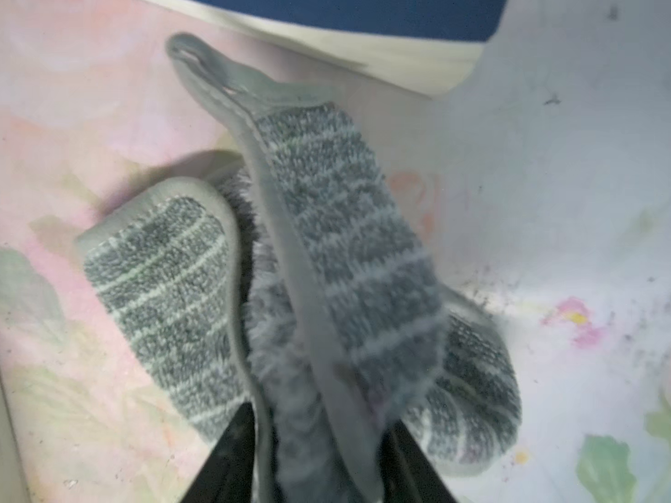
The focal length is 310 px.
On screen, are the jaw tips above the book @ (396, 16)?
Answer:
no
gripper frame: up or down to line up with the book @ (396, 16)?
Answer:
up
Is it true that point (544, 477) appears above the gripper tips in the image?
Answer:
no
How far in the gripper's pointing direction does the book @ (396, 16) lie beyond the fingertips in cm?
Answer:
4.0
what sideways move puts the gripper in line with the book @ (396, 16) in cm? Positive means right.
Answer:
2.5
